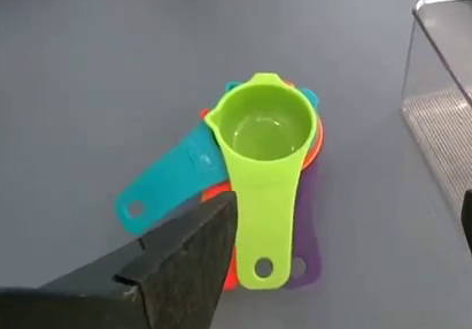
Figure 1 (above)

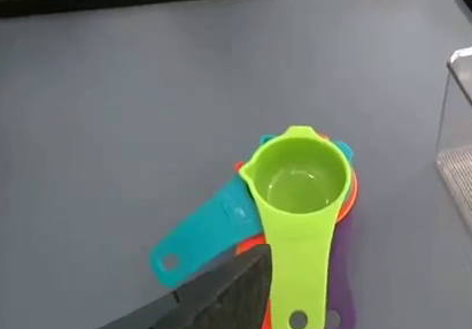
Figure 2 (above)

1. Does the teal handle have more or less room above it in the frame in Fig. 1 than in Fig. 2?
Less.
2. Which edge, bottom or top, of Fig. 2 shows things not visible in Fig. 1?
Top.
